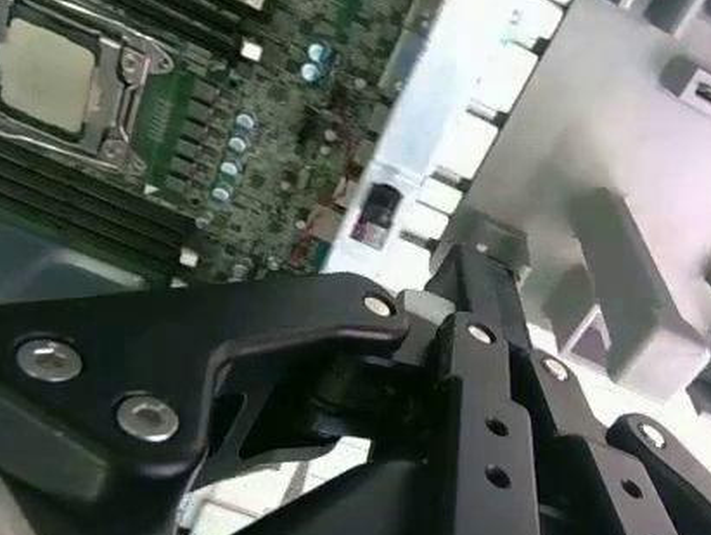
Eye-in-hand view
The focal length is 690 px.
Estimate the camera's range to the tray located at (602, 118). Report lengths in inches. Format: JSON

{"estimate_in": 13.2}

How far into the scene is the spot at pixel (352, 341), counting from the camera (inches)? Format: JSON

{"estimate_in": 4.3}

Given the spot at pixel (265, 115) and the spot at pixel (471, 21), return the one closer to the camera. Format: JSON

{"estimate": "spot at pixel (471, 21)"}

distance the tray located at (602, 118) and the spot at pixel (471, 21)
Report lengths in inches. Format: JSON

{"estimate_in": 7.5}

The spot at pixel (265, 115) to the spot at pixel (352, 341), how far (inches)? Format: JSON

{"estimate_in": 10.1}

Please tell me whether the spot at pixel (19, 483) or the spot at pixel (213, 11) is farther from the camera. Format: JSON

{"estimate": "spot at pixel (213, 11)"}

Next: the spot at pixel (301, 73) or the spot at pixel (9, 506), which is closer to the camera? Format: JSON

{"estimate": "spot at pixel (9, 506)"}

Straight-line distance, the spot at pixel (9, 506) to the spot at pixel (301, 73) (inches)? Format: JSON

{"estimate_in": 11.2}

